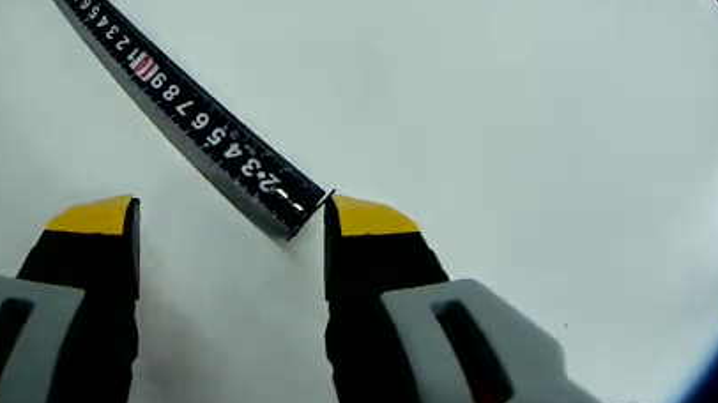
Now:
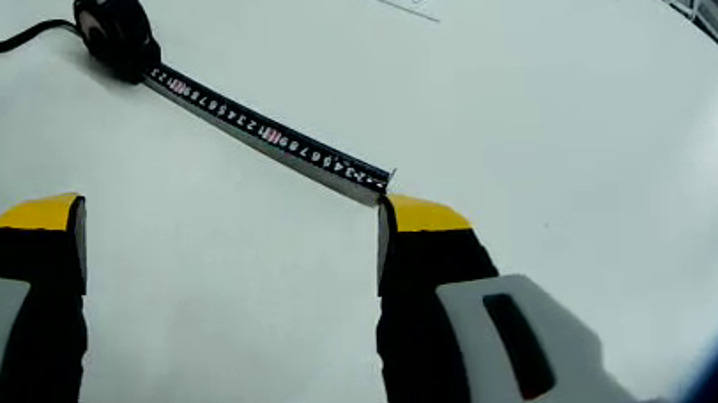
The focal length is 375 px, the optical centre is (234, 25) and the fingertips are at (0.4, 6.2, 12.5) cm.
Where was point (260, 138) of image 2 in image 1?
[126, 67]
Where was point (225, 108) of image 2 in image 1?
[98, 11]
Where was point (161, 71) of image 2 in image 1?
out of view
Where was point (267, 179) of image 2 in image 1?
[130, 123]
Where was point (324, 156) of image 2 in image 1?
[215, 125]
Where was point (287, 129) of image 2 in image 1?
[168, 62]
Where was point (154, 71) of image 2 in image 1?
out of view
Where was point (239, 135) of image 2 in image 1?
[101, 55]
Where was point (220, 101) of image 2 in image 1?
out of view
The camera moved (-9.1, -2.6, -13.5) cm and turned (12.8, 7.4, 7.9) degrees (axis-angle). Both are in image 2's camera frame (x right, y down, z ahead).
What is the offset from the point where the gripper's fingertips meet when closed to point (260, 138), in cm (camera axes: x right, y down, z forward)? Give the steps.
Match in image 1: (126, 67)
Lens distortion: small
Corrected for the turn = (126, 67) rotated by (-12.8, -7.4, -7.9) degrees = (77, 180)
Parallax in x = 77 - 260 = -183 px
Pixels from centre = 77 - 234 = -157 px
Depth = (focal length × move right - pixels from centre × move ahead) / parallax = (375 × (-9.1) - (-157) × (-13.5)) / (-183) = (-3412.5 - 2119.5) / (-183) = -5532 / (-183) = 30.2 cm
Right of the camera ≈ 2.2 cm
Down from the camera ≈ 9.5 cm
Offset = (right, down, depth) - fingertips = (2.2, 9.5, 30.2) - (0.4, 6.2, 12.5) = (1.8, 3.3, 17.7) cm
If I closed now, would that point be between the fingertips? no
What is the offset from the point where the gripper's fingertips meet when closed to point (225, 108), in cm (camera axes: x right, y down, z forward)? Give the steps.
Match in image 1: (98, 11)
Lens distortion: small
Corrected for the turn = (98, 11) rotated by (-12.8, -7.4, -7.9) degrees = (41, 121)
Parallax in x = 41 - 225 = -184 px
Pixels from centre = 41 - 234 = -193 px
Depth = (focal length × move right - pixels from centre × move ahead) / parallax = (375 × (-9.1) - (-193) × (-13.5)) / (-184) = (-3412.5 - 2605.5) / (-184) = -6018 / (-184) = 32.7 cm
Right of the camera ≈ -0.8 cm
Down from the camera ≈ 7.4 cm
Offset = (right, down, depth) - fingertips = (-0.8, 7.4, 32.7) - (0.4, 6.2, 12.5) = (-1.2, 1.2, 20.2) cm
If I closed now, would that point be between the fingertips? no
